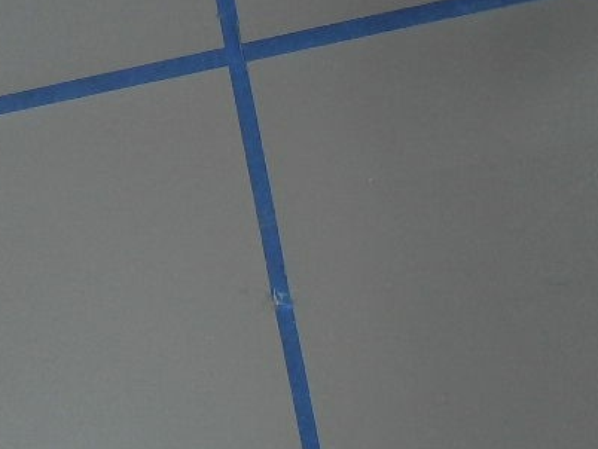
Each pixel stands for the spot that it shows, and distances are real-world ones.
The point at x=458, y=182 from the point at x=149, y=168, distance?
approx. 168 millimeters
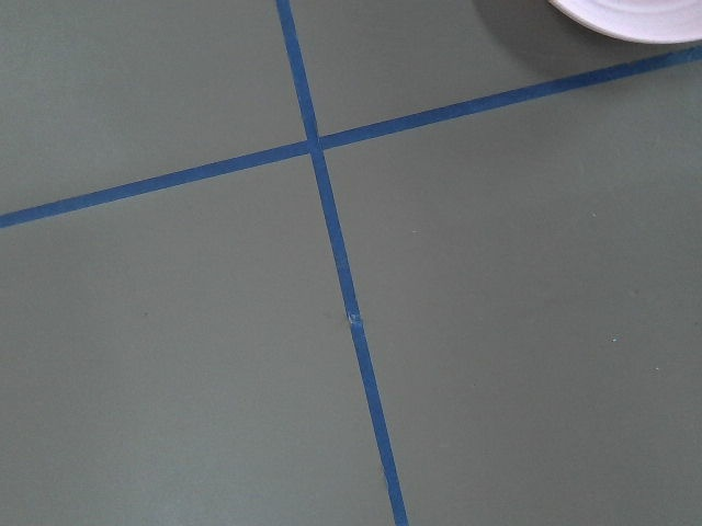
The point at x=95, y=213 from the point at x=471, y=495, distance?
approx. 366 millimeters
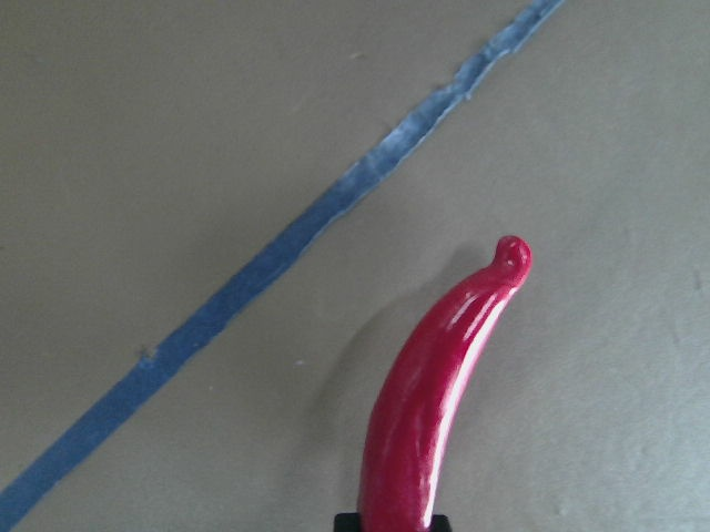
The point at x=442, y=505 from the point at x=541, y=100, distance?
approx. 136 millimeters
